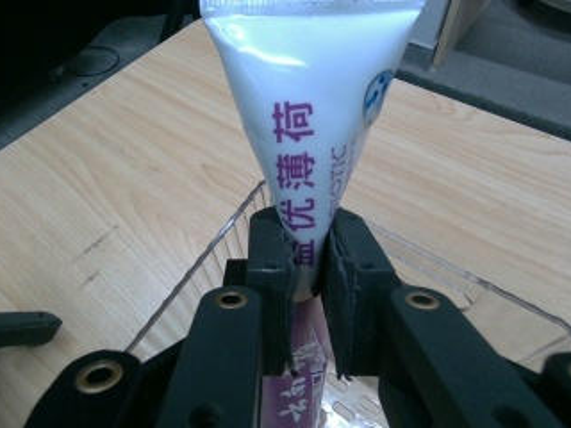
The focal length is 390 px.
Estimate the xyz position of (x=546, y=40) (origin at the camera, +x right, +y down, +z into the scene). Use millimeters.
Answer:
(914, -610, 1388)

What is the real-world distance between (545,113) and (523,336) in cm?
120.4

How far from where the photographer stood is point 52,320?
217 millimetres

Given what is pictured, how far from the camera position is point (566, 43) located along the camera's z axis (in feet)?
4.50

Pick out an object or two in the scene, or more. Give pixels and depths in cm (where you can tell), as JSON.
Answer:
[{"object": "soft white tube", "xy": [311, 106], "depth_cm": 7.1}, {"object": "clear box", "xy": [463, 284]}]

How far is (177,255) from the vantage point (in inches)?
10.18

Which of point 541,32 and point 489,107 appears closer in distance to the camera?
point 489,107

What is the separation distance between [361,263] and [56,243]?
259 mm

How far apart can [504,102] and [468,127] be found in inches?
41.89

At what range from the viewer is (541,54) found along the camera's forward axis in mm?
1341

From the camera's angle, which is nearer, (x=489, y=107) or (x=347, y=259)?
(x=347, y=259)

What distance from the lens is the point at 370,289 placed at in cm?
7.6

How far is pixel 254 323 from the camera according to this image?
0.209ft

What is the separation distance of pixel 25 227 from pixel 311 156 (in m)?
0.28

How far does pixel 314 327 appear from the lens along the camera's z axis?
0.10 metres

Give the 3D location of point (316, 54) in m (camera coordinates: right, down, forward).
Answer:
(0.005, -0.027, 0.067)

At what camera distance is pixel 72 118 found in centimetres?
34.3

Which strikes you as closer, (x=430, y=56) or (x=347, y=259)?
(x=347, y=259)
